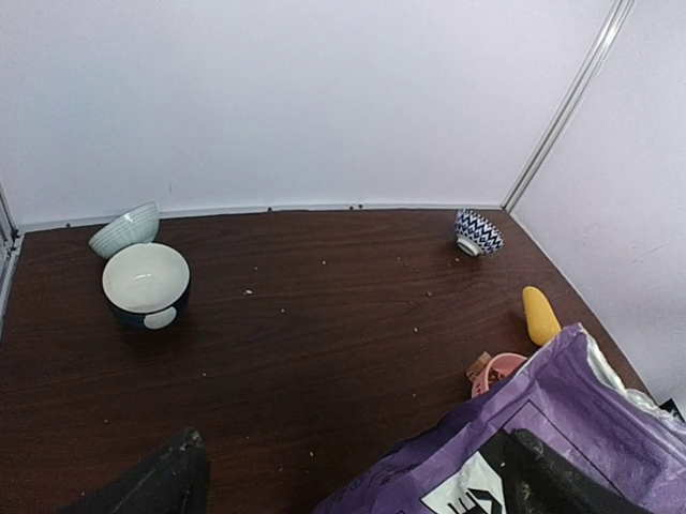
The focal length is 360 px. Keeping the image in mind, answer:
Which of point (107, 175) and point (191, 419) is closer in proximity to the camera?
point (191, 419)

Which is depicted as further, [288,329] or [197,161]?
[197,161]

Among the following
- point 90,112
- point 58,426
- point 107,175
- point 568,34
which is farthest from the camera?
point 568,34

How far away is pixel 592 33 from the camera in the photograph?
621 millimetres

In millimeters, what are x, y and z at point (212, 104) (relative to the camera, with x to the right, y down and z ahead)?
(-208, -245, 473)

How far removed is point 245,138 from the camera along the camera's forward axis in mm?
541

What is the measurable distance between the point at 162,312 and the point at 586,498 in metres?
0.399

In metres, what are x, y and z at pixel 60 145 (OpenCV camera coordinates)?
(-0.433, -0.183, 0.393)

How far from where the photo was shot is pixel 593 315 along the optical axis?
0.727m

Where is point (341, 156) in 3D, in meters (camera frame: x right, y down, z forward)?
(-0.020, -0.207, 0.647)

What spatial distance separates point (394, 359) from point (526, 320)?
0.286 meters

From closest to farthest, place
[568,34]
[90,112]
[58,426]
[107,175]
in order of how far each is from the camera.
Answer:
[58,426] → [90,112] → [107,175] → [568,34]

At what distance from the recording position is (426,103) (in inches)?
24.80

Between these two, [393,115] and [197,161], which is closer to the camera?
[197,161]

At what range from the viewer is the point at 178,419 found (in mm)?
337

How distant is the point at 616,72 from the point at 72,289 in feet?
3.857

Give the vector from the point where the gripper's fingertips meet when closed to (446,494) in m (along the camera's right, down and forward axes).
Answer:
(0.048, 0.064, 0.065)

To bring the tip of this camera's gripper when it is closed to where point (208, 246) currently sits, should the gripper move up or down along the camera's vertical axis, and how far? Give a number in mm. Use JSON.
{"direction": "up", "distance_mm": 87}

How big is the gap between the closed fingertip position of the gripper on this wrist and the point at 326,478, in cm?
30.4

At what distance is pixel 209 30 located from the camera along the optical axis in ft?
1.279

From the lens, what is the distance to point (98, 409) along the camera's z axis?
1.005 ft

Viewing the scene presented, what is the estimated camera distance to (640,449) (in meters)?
0.111

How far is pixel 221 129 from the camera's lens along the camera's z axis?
0.509 m

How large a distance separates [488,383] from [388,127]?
0.477 m

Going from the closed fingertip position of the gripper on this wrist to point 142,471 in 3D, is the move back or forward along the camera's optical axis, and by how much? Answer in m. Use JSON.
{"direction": "back", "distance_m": 0.028}

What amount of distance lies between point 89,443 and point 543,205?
107.7cm

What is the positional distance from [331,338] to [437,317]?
0.621 feet
